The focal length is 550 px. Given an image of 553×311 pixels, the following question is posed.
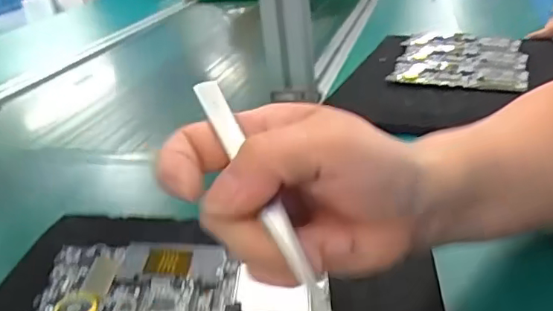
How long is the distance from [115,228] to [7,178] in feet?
0.522

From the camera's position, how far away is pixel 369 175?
219mm

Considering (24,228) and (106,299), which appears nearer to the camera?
(106,299)

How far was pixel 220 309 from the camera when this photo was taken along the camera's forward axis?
0.296 meters

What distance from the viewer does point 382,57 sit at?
715 millimetres

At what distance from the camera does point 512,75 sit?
0.600 m

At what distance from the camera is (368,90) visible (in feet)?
1.943

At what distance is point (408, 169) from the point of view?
0.755ft

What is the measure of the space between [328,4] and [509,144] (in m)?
0.984

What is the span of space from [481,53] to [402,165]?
20.03 inches

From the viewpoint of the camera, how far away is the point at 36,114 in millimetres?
750

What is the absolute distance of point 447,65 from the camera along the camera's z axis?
0.647 m

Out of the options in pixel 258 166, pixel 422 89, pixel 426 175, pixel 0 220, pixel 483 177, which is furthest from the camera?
pixel 0 220

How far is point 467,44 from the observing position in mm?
710

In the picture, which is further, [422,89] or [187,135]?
[422,89]

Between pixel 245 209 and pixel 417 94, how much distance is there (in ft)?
1.375

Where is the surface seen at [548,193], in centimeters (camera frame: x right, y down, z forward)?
(15.3, 2.1, 29.8)

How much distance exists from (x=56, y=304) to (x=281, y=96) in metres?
0.327

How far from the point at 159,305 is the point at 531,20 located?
41.14 inches

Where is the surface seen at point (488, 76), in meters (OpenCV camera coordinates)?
(0.241, -0.090, 0.606)

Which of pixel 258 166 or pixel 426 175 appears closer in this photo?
pixel 258 166

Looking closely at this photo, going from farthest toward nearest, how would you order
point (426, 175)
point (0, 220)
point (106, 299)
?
1. point (0, 220)
2. point (106, 299)
3. point (426, 175)

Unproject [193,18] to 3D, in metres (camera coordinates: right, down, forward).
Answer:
(-0.164, -0.274, 1.117)
